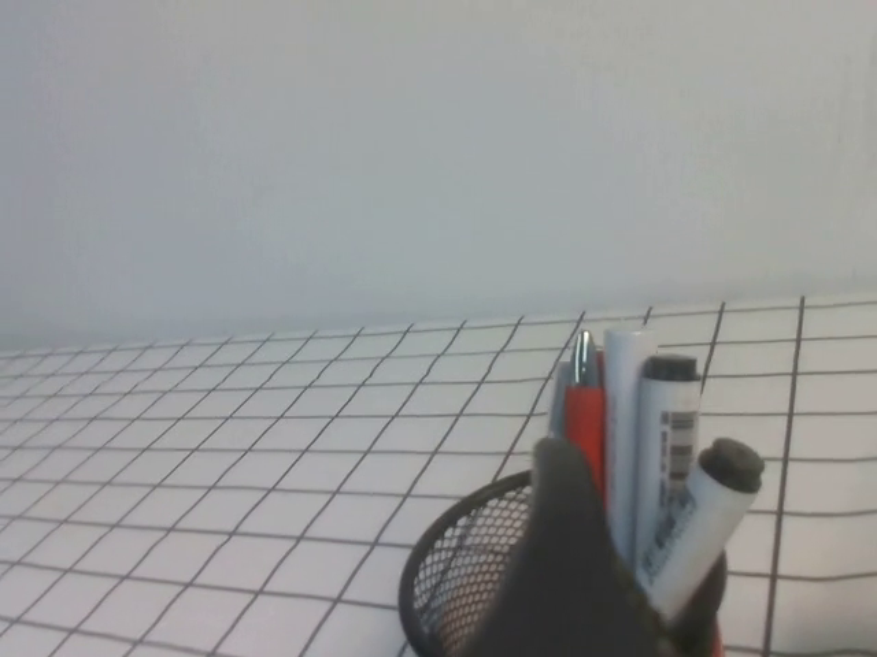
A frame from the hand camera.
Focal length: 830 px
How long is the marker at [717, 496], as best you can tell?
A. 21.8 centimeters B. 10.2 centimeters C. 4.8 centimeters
C. 4.8 centimeters
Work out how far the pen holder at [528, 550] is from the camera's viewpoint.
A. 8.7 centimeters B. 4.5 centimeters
A. 8.7 centimeters
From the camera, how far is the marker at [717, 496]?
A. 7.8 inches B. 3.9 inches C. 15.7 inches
A. 7.8 inches
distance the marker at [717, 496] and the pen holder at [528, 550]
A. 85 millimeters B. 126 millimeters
B. 126 millimeters
